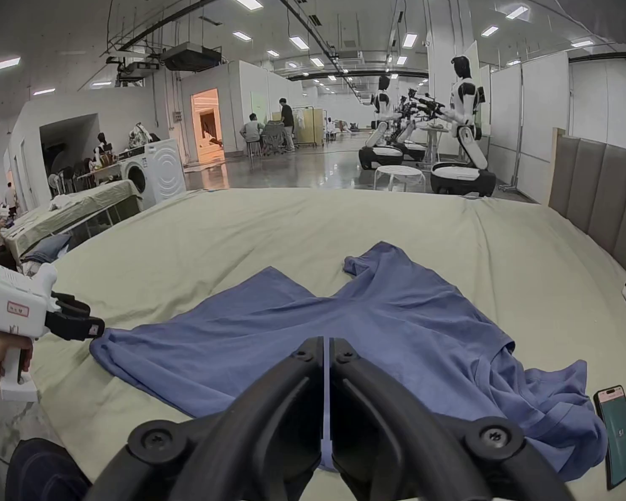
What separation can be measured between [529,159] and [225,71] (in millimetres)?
7873

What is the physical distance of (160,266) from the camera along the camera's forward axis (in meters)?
0.53

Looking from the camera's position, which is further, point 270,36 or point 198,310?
point 270,36

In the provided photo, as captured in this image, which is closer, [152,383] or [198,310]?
[152,383]

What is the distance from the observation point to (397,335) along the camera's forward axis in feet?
0.99

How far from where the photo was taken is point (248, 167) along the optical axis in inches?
200.94

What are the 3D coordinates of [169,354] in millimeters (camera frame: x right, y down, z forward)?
(-211, 153, 293)

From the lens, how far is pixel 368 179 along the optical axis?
11.224 ft

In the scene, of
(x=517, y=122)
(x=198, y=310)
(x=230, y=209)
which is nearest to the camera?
(x=198, y=310)

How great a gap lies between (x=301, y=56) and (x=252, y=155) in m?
3.84

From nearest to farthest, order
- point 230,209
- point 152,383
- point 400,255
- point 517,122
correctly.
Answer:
point 152,383 → point 400,255 → point 230,209 → point 517,122

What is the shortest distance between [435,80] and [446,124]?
8.350 feet

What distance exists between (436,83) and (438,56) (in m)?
0.74

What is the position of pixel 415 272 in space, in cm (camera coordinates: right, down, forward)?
(19.7, 4.3, 43.4)

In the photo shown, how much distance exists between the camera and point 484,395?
7.42 inches

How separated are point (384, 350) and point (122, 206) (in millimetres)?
2370

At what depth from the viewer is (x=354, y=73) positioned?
20.429 ft

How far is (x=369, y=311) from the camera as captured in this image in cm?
35.4

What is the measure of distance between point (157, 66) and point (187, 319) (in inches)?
336.70

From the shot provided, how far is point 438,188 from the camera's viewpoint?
227.0 centimetres

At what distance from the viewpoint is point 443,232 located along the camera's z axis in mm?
596

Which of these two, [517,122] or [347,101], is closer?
[517,122]

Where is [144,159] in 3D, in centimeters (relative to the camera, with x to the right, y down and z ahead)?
(-188.8, -97.8, 212.6)
